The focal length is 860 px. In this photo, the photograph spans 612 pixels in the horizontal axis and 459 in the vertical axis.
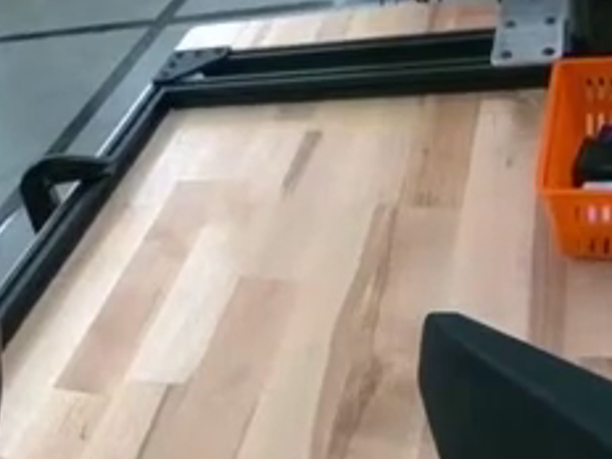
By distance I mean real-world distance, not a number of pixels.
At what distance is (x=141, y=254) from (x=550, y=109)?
0.285 meters

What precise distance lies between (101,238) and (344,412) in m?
0.257

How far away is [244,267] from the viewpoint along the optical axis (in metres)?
0.575

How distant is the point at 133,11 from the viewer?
360.6cm

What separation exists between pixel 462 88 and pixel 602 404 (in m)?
0.648

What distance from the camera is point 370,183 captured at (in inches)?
24.86

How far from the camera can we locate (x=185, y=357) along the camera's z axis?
513 millimetres

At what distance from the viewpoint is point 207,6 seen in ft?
11.328

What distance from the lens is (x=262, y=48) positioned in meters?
0.833

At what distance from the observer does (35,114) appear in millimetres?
2953

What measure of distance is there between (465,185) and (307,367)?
19.0 centimetres

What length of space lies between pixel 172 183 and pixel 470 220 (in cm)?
23.5

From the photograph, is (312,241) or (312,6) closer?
(312,241)

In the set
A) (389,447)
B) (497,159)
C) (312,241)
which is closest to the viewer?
(389,447)

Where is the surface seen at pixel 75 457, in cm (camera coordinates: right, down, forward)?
(-12.7, 12.6, 46.1)

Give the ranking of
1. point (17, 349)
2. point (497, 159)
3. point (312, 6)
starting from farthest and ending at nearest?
point (312, 6), point (497, 159), point (17, 349)

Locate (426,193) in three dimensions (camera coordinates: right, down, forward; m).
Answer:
(0.078, -0.025, 0.608)

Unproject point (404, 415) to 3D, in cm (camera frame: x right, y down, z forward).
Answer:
(4.8, 9.4, 45.6)

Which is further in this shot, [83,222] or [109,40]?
[109,40]

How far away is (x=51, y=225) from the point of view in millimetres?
637

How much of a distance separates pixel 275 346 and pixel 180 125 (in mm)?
311

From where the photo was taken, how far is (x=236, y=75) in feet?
2.633

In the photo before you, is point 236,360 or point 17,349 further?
point 17,349
